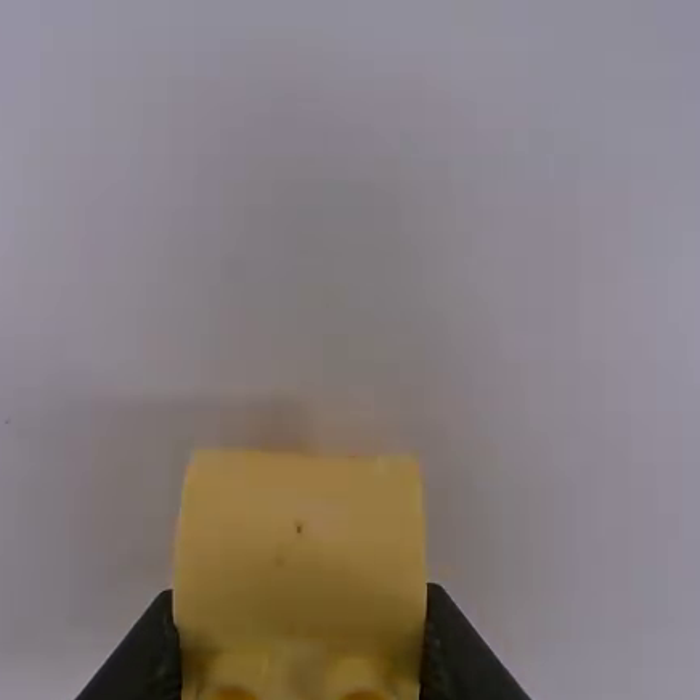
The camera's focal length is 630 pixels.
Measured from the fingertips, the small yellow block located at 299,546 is 0.022 m away.
